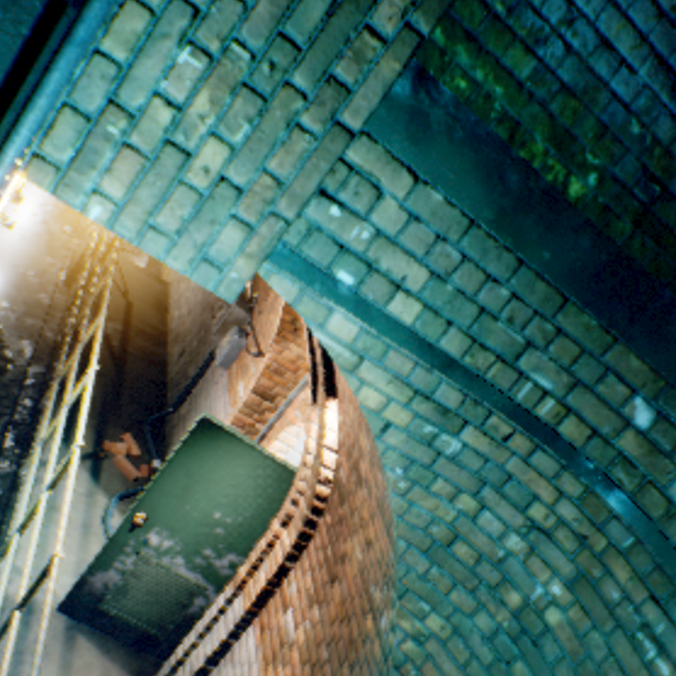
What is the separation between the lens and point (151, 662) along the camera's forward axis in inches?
249

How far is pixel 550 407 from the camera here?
10.5ft

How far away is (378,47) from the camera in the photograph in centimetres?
242

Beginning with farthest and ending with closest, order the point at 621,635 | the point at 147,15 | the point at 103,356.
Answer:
the point at 103,356, the point at 621,635, the point at 147,15

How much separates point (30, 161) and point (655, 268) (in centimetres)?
222

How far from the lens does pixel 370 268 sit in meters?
2.85

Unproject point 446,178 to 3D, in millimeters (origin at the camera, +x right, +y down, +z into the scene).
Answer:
(385, -536, 2730)

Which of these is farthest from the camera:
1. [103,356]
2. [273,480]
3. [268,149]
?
[103,356]

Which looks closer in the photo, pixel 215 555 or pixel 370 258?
pixel 370 258

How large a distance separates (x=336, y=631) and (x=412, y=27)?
10.7 ft

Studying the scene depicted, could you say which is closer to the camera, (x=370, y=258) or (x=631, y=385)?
(x=370, y=258)

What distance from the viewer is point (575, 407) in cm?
320

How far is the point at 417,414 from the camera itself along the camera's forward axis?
316cm

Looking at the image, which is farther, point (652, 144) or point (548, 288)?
point (548, 288)

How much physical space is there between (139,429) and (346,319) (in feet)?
22.4

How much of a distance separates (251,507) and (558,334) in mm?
3472

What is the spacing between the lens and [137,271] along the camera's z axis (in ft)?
43.7

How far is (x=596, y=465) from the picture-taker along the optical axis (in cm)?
320

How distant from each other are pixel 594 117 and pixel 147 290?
10.9 m

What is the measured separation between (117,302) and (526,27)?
9.97 meters

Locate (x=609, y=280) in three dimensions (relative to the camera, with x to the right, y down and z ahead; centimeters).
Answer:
(107, -21, 299)

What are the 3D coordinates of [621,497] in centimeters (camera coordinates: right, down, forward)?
(120, 67, 311)

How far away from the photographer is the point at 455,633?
3445 millimetres
